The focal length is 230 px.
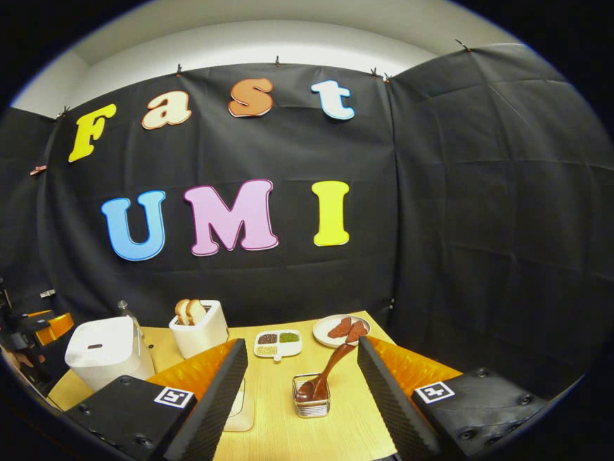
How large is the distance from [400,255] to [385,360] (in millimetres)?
1007

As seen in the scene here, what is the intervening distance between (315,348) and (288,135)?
928mm

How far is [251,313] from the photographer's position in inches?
35.16

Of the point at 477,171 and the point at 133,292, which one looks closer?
the point at 477,171

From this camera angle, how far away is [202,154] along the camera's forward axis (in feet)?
2.664

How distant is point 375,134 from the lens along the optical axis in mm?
986

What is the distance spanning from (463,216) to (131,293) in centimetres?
142.9

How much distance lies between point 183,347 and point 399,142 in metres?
1.303

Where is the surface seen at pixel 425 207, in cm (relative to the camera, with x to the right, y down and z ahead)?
(51.2, -11.9, 88.3)

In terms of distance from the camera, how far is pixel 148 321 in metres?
0.779

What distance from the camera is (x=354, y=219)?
0.975m

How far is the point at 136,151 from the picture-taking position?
724 mm

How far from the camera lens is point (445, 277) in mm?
777

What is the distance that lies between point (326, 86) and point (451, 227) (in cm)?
94.2

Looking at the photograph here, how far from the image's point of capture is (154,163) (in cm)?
75.8

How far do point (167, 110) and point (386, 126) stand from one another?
42.29 inches

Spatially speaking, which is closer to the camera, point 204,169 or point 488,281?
point 488,281

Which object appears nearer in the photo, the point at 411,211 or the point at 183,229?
the point at 183,229

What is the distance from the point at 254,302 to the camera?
0.893 metres

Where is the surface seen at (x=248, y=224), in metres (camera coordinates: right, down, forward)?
(-0.230, -0.029, 0.873)

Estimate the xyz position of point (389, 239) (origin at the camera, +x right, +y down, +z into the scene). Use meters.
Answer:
(0.396, 0.046, 1.028)
